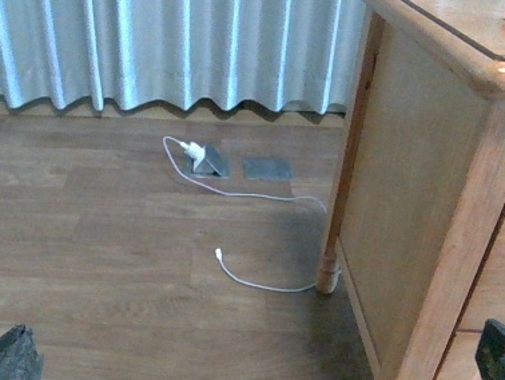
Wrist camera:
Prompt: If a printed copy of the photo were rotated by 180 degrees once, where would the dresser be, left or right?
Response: left

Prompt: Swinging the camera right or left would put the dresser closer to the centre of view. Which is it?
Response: right

